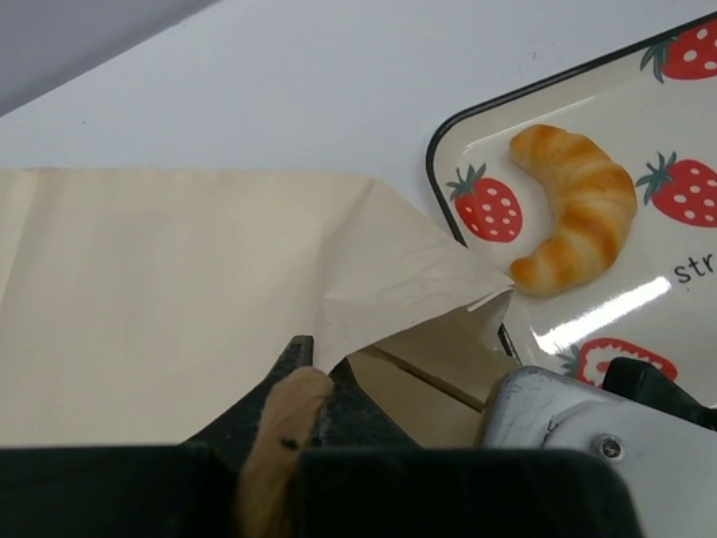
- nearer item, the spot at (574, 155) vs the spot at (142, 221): The spot at (574, 155)
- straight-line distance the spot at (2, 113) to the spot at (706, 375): 59 centimetres
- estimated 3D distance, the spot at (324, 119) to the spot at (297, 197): 7 centimetres
